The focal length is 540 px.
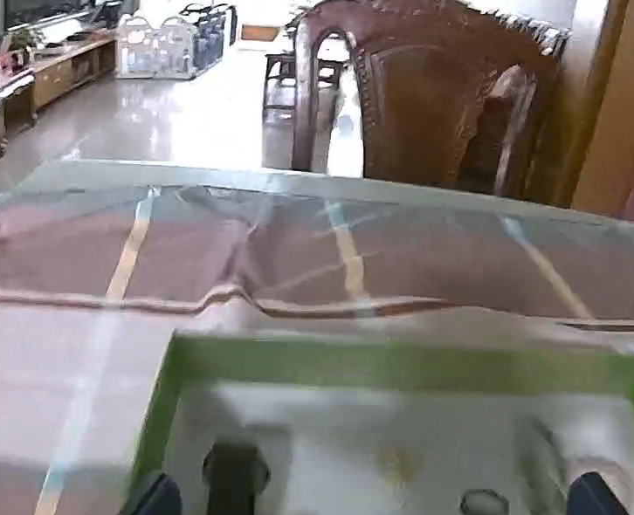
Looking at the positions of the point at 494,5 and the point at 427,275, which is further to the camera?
the point at 494,5

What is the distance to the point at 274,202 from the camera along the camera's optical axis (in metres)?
0.553

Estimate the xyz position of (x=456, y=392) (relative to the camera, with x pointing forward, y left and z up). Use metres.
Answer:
(0.276, -0.075, -0.072)

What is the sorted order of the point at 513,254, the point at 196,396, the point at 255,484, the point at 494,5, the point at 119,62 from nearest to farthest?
1. the point at 255,484
2. the point at 196,396
3. the point at 513,254
4. the point at 494,5
5. the point at 119,62

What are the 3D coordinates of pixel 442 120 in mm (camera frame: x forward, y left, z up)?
(896, -212, 243)

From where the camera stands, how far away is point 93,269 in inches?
16.68

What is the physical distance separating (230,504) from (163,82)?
4599mm

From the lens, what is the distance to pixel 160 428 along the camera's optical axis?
0.710 ft

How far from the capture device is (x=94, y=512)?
0.234 metres

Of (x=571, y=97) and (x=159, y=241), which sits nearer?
(x=159, y=241)

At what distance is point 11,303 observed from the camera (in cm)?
37.6

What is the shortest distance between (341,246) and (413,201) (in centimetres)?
14.7

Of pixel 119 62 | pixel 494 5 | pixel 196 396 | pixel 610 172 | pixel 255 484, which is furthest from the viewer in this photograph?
pixel 119 62

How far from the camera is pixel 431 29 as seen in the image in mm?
849

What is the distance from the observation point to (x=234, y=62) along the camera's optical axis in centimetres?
508.9

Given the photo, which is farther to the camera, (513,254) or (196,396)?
(513,254)

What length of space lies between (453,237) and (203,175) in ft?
0.935

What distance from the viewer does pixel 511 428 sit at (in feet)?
0.929

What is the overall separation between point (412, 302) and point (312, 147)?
54.8cm

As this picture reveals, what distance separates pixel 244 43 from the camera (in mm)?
5500

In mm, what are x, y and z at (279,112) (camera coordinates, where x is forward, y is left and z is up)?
(3622, 272, 1007)

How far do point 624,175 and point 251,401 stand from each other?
2253mm

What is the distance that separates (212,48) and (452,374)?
201.51 inches
